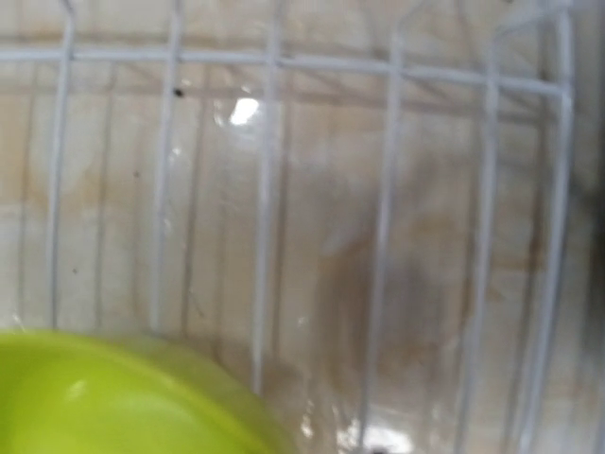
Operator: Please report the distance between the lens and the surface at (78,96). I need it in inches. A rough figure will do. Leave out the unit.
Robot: 6
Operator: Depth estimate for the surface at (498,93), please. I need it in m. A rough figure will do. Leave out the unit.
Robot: 0.15
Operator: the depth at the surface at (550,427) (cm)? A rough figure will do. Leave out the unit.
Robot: 15
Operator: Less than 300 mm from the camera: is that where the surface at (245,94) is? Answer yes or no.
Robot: yes
